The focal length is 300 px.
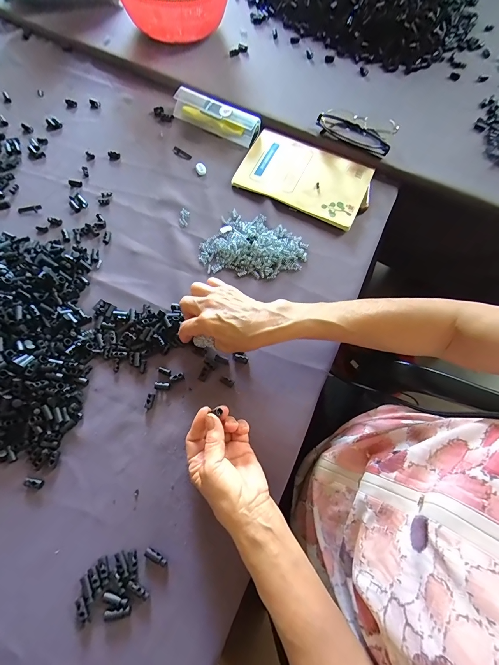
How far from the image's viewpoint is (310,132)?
1.742 feet

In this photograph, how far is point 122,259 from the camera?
44.2 cm

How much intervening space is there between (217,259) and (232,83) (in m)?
0.415

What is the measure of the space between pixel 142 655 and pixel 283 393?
11.55 inches

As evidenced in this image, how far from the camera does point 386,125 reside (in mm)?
523

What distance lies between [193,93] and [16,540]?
0.695 meters

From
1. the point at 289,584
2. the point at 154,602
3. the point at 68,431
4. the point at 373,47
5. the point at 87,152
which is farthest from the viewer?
the point at 373,47

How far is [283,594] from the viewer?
10.31 inches

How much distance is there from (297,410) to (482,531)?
0.672 feet

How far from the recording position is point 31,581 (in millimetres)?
307

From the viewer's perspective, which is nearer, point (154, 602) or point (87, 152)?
point (154, 602)

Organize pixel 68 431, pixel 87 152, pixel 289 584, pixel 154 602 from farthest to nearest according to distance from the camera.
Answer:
pixel 87 152
pixel 68 431
pixel 154 602
pixel 289 584

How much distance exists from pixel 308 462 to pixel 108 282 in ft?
1.281

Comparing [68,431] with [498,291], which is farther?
[498,291]

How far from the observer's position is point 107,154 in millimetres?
508

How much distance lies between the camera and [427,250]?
62.1cm

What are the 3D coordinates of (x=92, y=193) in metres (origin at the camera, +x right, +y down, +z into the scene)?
(-0.251, -0.223, 0.477)

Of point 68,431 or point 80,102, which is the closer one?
point 68,431

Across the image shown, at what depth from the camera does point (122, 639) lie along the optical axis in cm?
29.1

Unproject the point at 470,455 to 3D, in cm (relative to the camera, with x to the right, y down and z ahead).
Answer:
(18.1, 10.1, 24.5)

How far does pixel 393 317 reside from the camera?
33.4 centimetres

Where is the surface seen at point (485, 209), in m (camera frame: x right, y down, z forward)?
(0.390, -0.203, 0.493)

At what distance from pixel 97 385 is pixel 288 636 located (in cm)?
32.0
